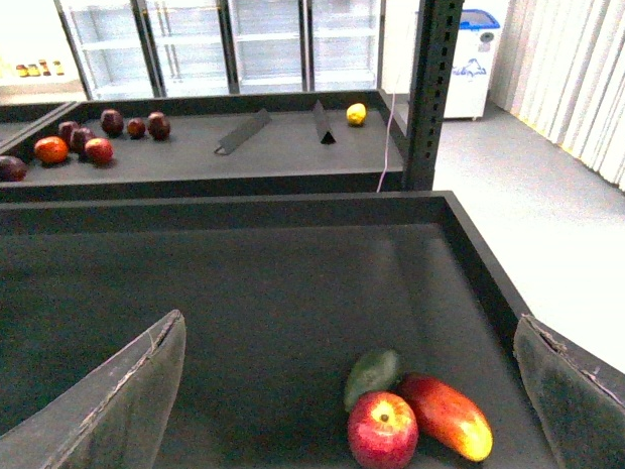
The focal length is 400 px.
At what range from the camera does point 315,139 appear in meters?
1.350

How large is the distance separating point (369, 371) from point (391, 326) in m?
0.146

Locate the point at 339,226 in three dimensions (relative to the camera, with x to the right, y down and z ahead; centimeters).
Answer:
(6.0, -1.8, 89.9)

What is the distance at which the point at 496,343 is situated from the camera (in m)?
0.608

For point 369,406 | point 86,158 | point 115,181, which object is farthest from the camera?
point 86,158

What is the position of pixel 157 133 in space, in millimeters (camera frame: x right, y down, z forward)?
(-533, -348, 1388)

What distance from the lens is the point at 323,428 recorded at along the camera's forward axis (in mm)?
500

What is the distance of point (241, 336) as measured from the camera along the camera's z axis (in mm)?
635

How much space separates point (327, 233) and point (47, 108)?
139.5cm

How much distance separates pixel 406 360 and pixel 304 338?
158 millimetres

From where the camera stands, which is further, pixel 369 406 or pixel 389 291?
pixel 389 291

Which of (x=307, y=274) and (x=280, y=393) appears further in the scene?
(x=307, y=274)

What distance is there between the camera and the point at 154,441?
0.086 metres

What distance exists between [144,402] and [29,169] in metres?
1.415

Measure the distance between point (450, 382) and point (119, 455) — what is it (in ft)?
1.813

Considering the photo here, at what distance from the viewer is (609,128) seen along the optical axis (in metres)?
2.478

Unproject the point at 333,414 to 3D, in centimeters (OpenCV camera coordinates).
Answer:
(2.7, 23.2, 51.6)

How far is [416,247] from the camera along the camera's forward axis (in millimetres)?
827

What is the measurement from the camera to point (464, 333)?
24.70 inches

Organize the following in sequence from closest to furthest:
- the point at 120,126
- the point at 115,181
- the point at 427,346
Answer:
the point at 427,346
the point at 115,181
the point at 120,126

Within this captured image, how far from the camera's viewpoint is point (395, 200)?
0.866m

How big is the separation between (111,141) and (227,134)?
1.428ft

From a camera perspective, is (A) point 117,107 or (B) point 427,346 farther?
(A) point 117,107
